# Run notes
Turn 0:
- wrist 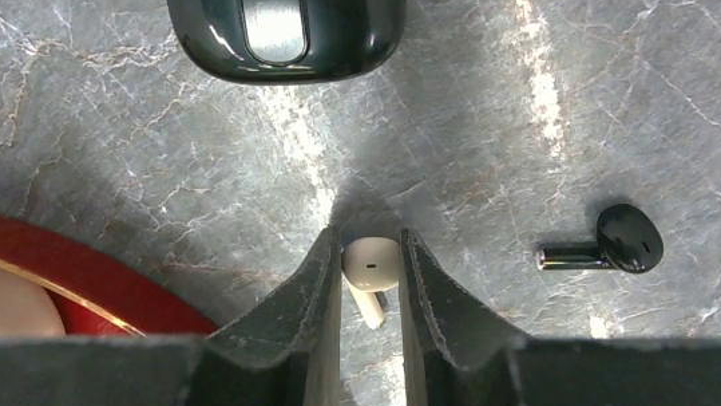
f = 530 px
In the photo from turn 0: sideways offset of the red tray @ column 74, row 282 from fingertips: Left: 8.2 centimeters
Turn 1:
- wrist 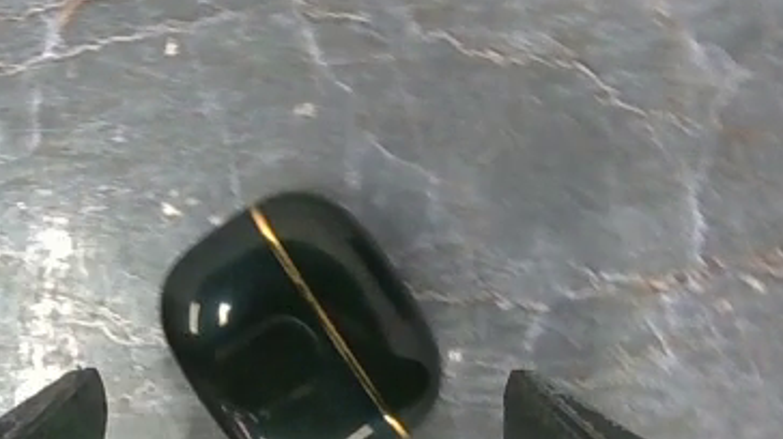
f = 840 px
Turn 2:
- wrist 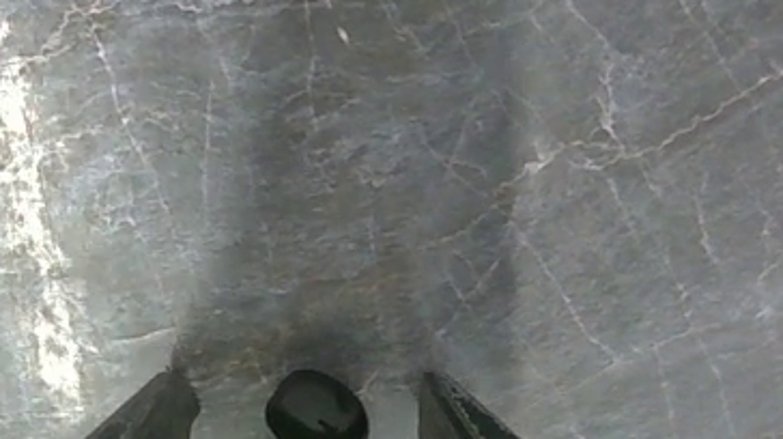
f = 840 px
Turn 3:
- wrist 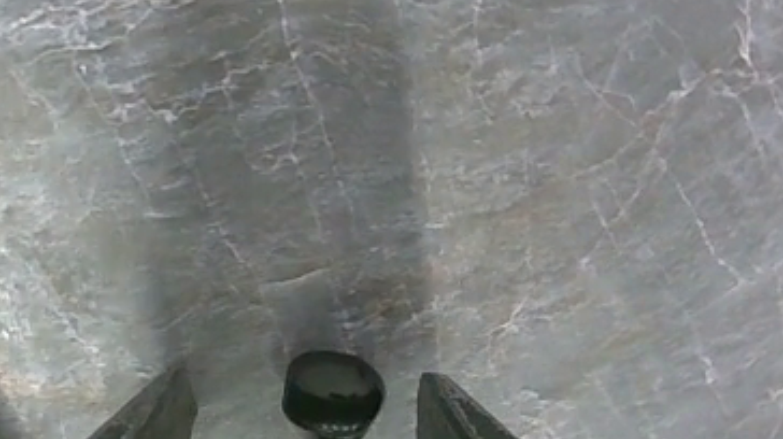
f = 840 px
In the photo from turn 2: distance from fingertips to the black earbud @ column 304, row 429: 0.6 centimeters
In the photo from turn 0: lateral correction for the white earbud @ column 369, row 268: Left: 0.1 centimeters
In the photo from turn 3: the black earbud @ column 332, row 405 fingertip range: 0.6 centimeters
